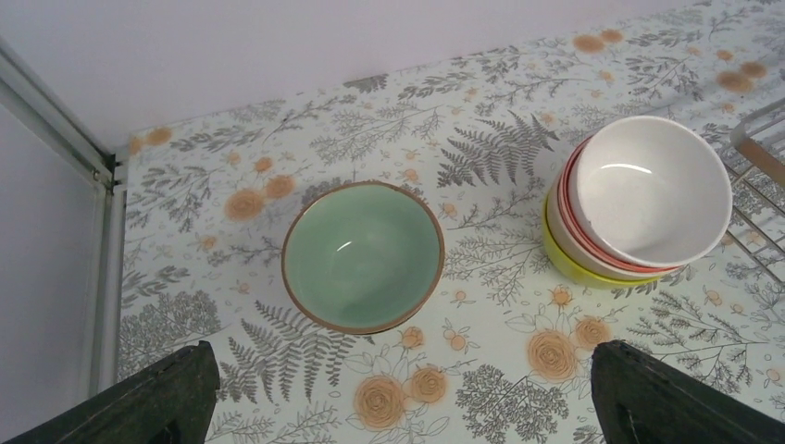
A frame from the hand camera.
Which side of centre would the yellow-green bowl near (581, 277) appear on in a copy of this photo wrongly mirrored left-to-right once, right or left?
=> left
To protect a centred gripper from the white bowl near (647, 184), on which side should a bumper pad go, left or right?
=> right
